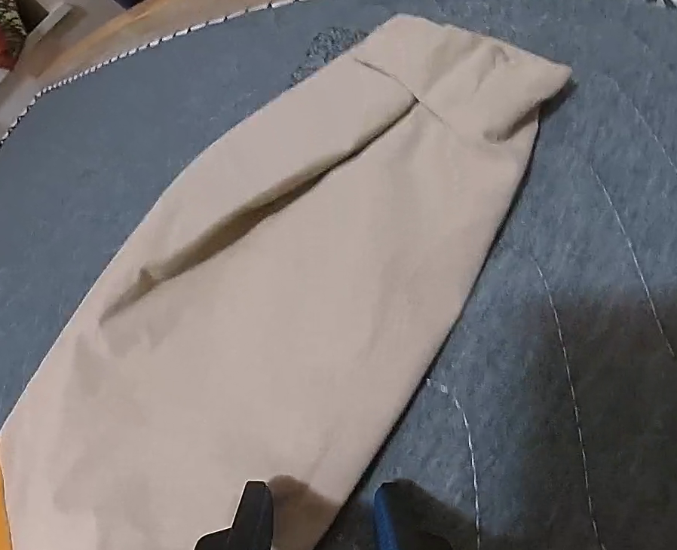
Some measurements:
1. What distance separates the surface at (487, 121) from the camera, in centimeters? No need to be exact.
15 cm
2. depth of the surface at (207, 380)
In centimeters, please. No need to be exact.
15 cm
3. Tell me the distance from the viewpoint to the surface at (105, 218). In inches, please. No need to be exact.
10 in
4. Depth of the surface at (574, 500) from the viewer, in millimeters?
84 mm
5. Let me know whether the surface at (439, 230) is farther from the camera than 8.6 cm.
yes
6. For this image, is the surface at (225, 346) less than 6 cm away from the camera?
no
